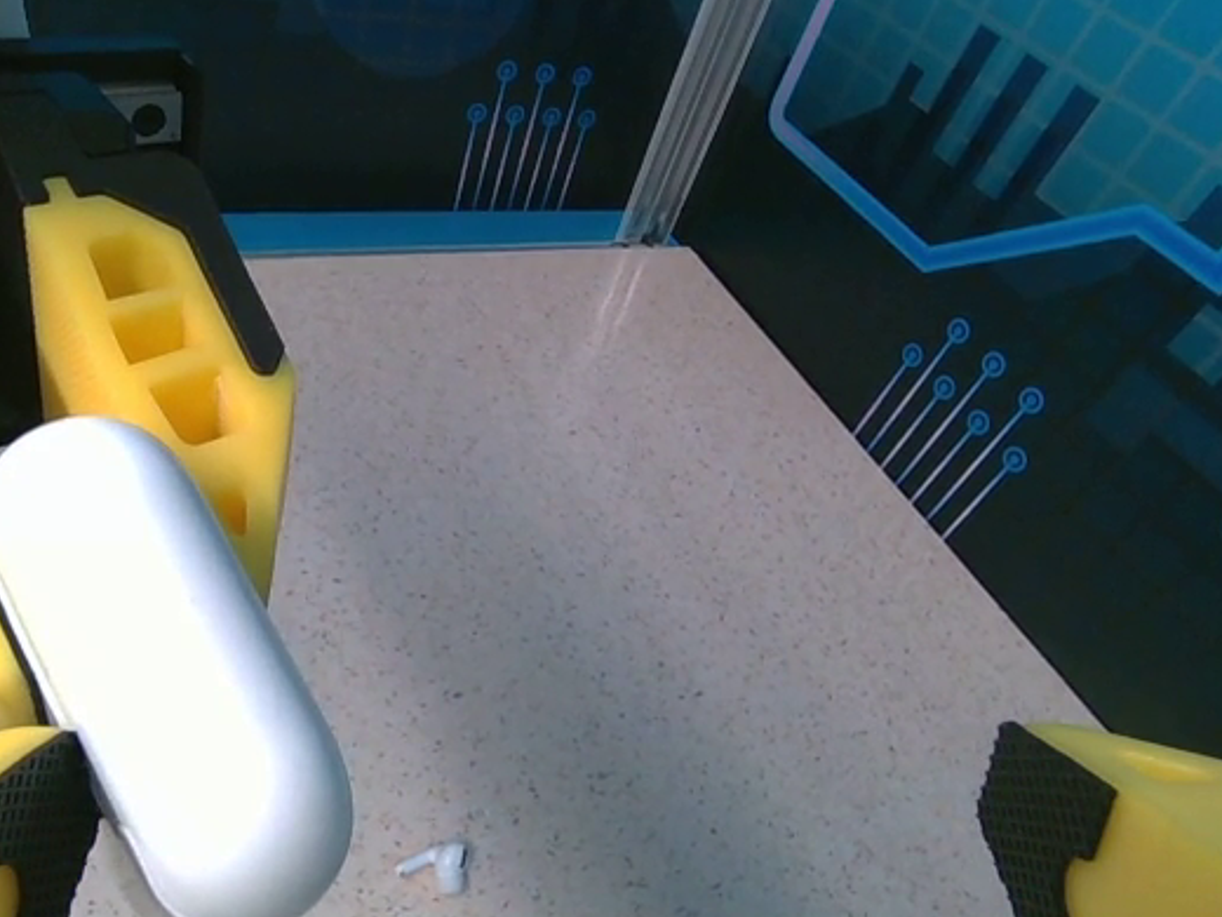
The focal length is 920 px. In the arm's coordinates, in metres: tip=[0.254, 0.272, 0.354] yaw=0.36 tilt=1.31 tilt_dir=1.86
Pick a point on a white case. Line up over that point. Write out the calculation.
White case: at (168, 683)
Spot straight below the gripper: below the image
Error right in the image ≈ -0.038 m
Error up in the image ≈ 0.006 m
Image right, in the arm's axes = (cos(yaw), sin(yaw)) = (cos(0.36), sin(0.36)) = (0.936, 0.352)
Image up, in the arm's axes = (-sin(yaw), cos(yaw)) = (-0.352, 0.936)
Move = error right * image right + error up * image up = -0.038 * (0.936, 0.352) + 0.006 * (-0.352, 0.936) = (-0.038, -0.008) m
New position = tip + move = (0.254, 0.272) + (-0.038, -0.008) = (0.216, 0.264) m
Length of the move = sqrt((-0.038)^2 + (-0.008)^2) = 0.039 m
Already lined up (within 0.02 m)? 0.039 >= 0.02, so no
